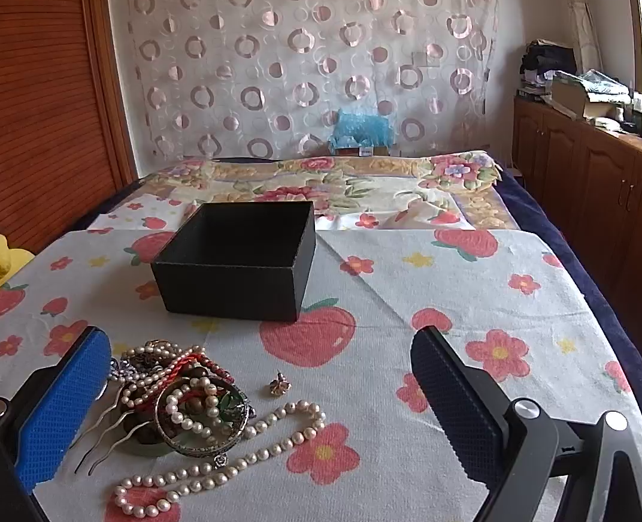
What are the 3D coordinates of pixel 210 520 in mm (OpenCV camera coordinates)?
(-55, 150, 166)

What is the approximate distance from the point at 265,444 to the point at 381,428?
74 millimetres

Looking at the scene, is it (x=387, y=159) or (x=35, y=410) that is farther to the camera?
(x=387, y=159)

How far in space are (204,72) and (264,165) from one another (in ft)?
3.133

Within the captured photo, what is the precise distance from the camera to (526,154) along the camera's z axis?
1868 millimetres

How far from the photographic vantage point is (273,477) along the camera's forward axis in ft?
0.633

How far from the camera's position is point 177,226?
1.061 m

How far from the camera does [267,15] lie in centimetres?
174.0

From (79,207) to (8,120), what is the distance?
43.4 centimetres

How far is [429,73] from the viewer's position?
1858 millimetres

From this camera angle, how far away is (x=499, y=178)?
1239 millimetres

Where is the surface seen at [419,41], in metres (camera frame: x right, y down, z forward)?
(0.603, -1.203, 1.763)

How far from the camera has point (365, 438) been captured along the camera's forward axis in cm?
21.6

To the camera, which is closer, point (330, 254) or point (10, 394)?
point (10, 394)

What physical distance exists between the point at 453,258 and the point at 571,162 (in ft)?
4.999

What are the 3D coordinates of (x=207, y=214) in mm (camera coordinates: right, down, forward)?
(-126, -51, 396)

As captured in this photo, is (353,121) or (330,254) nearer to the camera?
(330,254)

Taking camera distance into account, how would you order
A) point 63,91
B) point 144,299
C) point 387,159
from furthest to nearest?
point 387,159 > point 63,91 > point 144,299

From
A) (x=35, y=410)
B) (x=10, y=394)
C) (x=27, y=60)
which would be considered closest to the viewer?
(x=35, y=410)

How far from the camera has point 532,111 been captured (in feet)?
5.596

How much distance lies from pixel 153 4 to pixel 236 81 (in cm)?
75.5

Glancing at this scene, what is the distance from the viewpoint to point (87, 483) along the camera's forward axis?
17.2 cm

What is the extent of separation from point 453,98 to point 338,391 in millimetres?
2086
